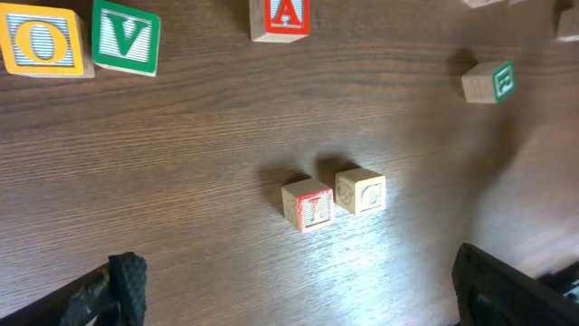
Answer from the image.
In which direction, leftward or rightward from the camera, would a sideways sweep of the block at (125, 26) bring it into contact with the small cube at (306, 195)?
rightward

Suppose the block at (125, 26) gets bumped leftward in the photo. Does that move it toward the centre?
no

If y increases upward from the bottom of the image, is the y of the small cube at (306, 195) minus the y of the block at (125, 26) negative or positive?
negative

